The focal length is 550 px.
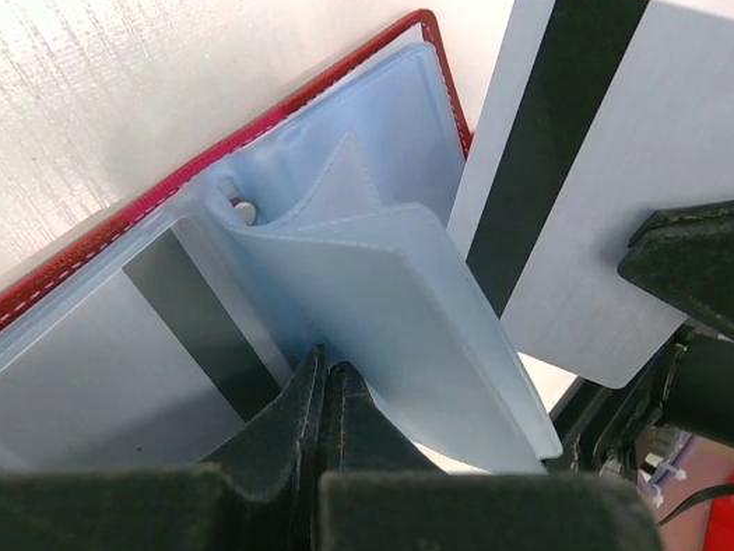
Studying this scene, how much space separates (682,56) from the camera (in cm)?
8.3

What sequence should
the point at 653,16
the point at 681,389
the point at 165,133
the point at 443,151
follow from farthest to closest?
1. the point at 681,389
2. the point at 443,151
3. the point at 165,133
4. the point at 653,16

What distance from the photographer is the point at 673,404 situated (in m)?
0.329

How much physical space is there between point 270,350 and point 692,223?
3.60 inches

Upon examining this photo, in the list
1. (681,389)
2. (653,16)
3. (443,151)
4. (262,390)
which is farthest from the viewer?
(681,389)

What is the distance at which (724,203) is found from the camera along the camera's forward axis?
0.311 feet

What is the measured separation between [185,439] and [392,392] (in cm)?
4.7

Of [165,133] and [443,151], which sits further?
[443,151]

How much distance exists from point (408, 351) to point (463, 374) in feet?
0.037

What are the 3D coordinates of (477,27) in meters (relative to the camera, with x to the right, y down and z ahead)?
(0.034, -0.076, 0.171)

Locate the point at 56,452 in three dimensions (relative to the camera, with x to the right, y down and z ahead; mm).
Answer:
(-59, 33, 100)

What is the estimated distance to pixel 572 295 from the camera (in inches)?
4.69

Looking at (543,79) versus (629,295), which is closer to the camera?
(543,79)

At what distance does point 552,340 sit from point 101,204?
103 millimetres

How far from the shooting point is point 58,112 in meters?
0.097

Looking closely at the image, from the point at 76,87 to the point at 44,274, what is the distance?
0.113ft

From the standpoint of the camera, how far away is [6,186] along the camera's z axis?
9.4cm

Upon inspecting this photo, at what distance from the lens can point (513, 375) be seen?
0.311ft

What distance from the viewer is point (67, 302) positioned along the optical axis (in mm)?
100

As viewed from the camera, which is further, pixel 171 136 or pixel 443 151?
pixel 443 151

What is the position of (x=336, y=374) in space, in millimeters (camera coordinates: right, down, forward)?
(-7, 23, 128)

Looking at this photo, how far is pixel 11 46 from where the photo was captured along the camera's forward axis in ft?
0.299
